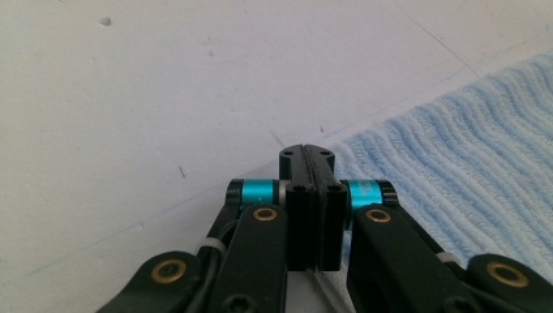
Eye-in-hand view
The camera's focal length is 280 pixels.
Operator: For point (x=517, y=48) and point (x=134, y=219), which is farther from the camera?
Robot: point (x=517, y=48)
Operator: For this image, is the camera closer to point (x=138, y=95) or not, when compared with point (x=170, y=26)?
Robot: yes
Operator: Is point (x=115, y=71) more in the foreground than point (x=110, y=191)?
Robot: no
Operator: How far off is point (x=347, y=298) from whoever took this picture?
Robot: ~0.082 meters
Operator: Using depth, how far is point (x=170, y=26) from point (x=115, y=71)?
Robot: ~0.043 meters
